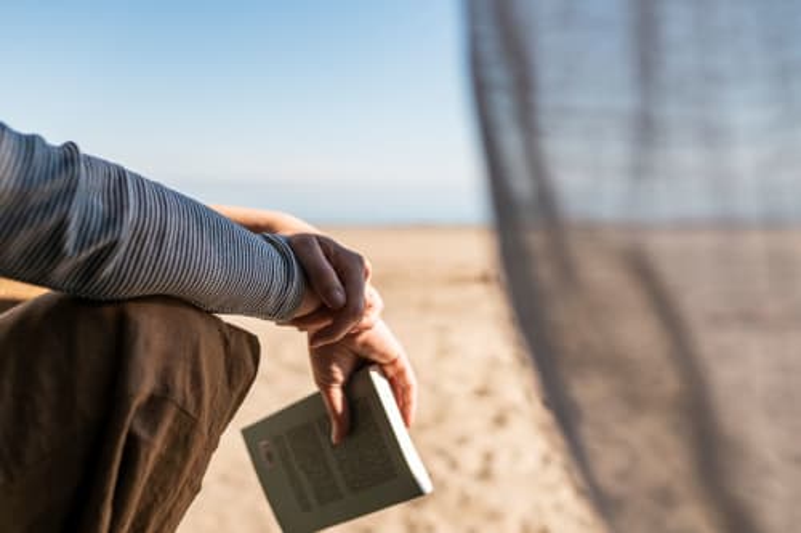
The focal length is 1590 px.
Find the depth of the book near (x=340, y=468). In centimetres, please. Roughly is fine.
146
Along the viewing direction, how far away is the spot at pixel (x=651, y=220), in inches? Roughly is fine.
37
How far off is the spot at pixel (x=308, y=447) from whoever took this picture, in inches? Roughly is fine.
59
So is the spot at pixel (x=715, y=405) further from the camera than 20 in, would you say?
Yep.
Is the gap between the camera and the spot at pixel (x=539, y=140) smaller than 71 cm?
Nope.
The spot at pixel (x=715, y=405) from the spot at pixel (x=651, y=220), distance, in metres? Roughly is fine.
0.12
